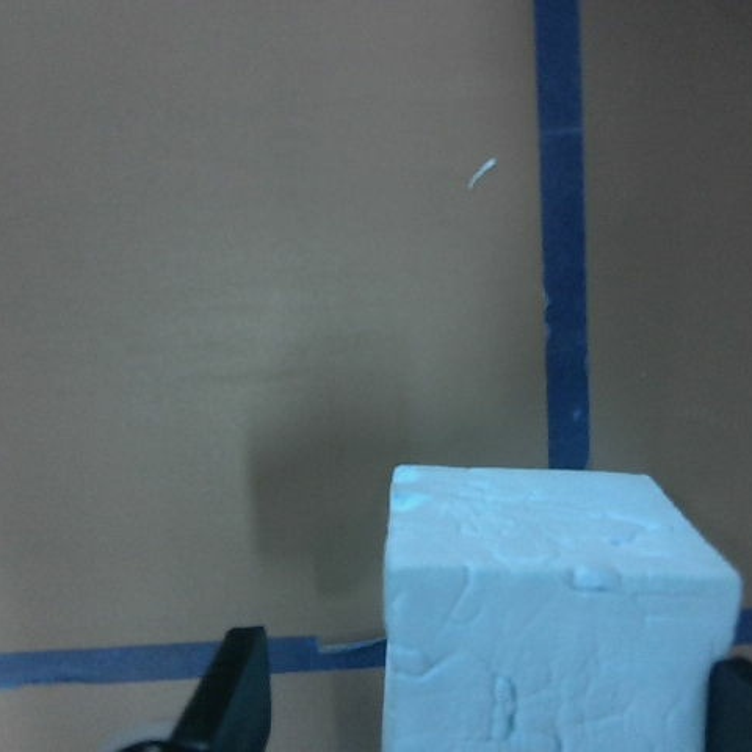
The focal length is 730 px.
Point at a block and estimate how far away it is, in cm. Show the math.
Pixel: (558, 611)
Edge pixels: (384, 608), (739, 612)
Apparent size = √((739 − 384)² + (612 − 608)²) = 355 px
Physical size ≈ 6.2 cm
Distance from the camera = focal length × physical size ÷ apparent size = 730 × 6.2 ÷ 355 = 12.7 cm
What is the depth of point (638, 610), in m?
0.120
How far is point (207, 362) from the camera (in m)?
0.170
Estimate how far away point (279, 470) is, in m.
0.175
